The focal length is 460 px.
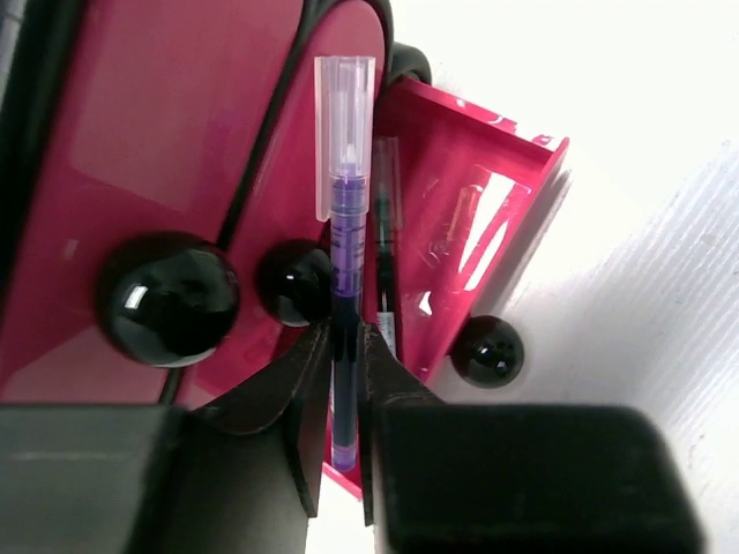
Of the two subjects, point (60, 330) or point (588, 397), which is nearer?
point (60, 330)

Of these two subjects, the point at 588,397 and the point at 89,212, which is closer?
the point at 89,212

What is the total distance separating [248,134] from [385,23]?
0.223ft

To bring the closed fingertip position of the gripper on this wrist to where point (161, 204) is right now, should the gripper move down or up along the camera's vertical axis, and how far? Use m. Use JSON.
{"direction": "up", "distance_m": 0.034}

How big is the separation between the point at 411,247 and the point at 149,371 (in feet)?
0.44

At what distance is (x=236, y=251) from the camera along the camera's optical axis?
0.444 ft

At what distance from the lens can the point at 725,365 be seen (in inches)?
7.36

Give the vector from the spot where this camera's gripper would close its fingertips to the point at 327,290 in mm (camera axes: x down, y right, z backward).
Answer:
(-14, -6, -1)

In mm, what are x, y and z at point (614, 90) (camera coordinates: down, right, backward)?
(-84, 112, -198)

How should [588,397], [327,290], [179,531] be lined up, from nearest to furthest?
[179,531], [327,290], [588,397]

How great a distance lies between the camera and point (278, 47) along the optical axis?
4.39 inches

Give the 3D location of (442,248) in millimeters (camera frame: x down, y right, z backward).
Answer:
(-16, 39, -218)

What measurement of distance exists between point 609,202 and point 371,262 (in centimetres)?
11.1

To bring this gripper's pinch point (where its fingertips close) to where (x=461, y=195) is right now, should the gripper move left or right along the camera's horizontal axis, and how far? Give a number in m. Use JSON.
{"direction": "right", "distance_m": 0.053}

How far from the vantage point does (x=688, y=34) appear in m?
0.19

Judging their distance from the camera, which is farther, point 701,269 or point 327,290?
point 701,269

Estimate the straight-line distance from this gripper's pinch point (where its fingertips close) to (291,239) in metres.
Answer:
0.04

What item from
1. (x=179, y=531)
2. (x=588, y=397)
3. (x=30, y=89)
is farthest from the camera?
(x=588, y=397)

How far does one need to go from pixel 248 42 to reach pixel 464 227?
13.7 centimetres

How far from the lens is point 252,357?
17.3cm

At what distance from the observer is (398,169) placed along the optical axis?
0.717 ft

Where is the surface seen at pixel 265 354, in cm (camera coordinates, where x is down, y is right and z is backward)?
(2.9, -3.8, -18.0)

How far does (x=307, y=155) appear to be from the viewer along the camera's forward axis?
0.14 metres

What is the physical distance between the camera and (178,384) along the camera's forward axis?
0.14m

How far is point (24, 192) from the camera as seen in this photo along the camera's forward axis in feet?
0.26

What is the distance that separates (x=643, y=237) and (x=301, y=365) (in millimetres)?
169

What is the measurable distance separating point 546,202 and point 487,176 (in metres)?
0.03
